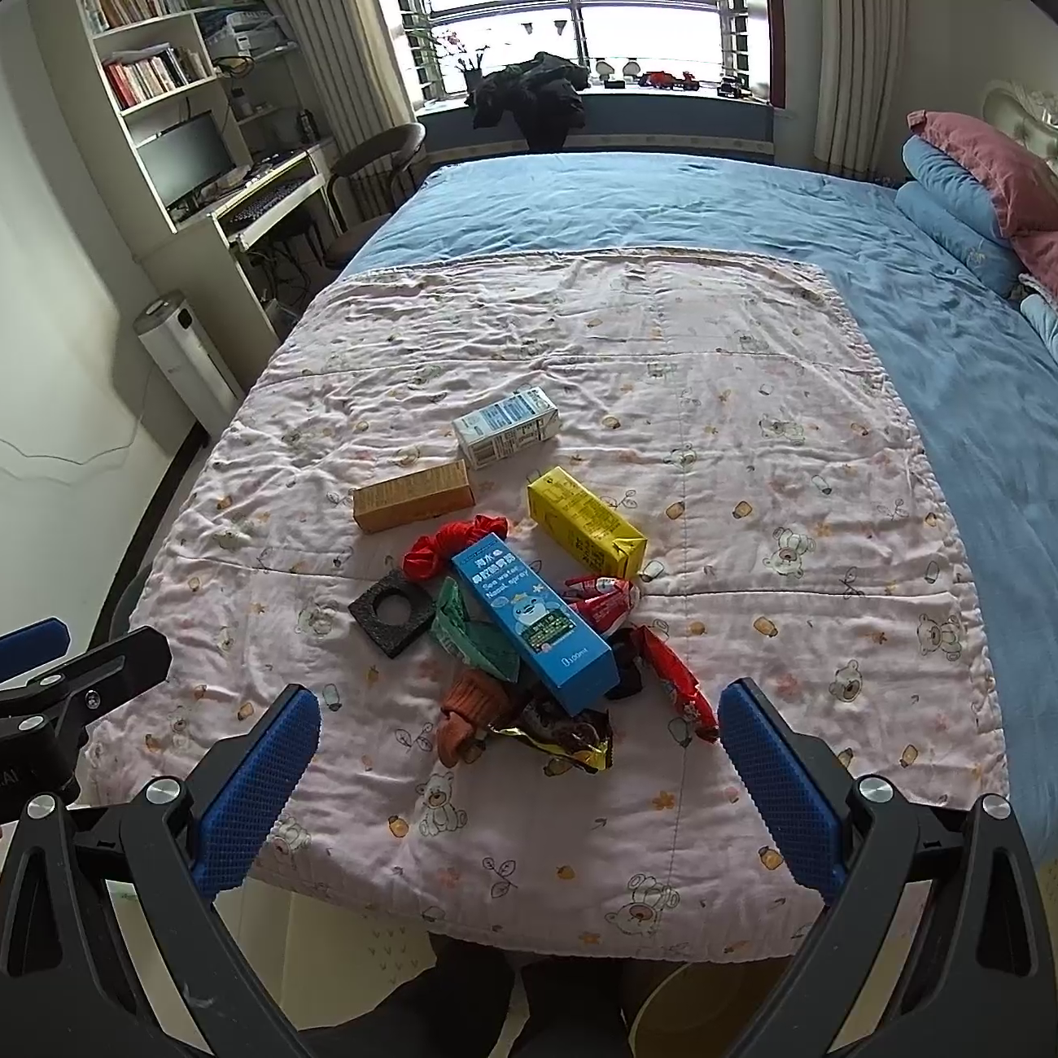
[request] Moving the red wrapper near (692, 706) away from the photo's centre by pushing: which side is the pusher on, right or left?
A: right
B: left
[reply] B
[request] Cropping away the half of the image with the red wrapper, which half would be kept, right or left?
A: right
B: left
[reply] B
